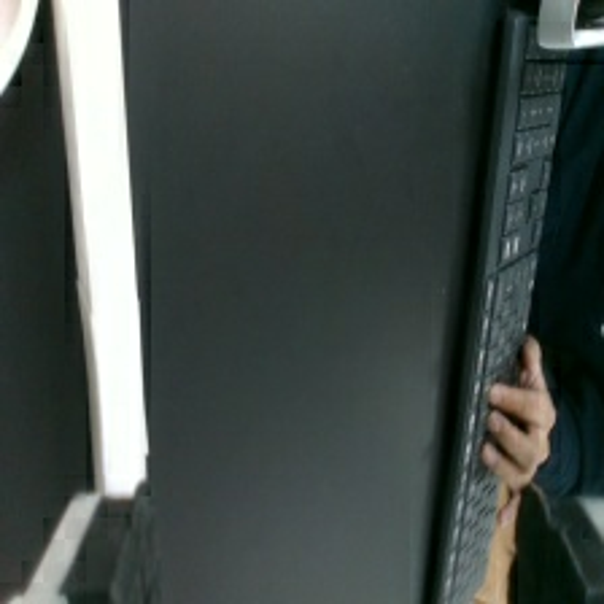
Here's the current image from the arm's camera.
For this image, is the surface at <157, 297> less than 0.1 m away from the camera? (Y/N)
N
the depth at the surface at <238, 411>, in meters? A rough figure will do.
0.30 m
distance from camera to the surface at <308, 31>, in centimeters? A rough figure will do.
28 cm
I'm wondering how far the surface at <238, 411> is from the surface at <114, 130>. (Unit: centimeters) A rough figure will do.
15 cm
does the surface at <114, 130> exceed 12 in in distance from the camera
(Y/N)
N
